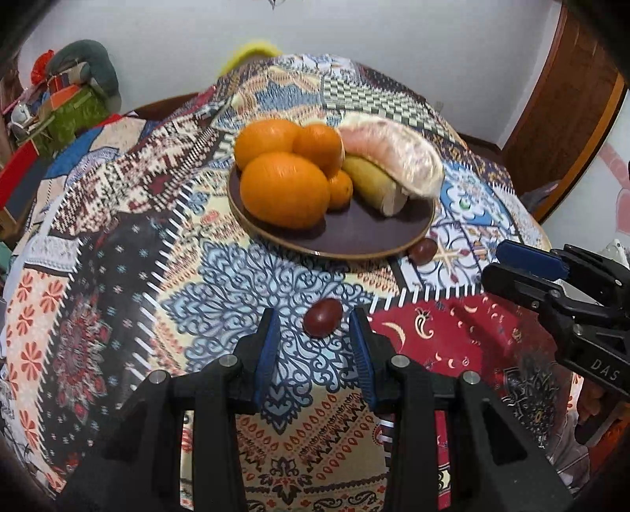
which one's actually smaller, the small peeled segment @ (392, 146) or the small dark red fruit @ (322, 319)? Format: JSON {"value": "small dark red fruit"}
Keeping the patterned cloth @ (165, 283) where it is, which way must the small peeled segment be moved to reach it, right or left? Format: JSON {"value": "left"}
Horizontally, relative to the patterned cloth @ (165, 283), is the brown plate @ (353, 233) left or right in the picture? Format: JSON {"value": "right"}
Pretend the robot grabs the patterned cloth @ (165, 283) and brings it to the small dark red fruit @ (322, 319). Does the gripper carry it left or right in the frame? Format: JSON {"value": "right"}
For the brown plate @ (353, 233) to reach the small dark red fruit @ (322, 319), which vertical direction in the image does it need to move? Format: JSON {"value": "down"}
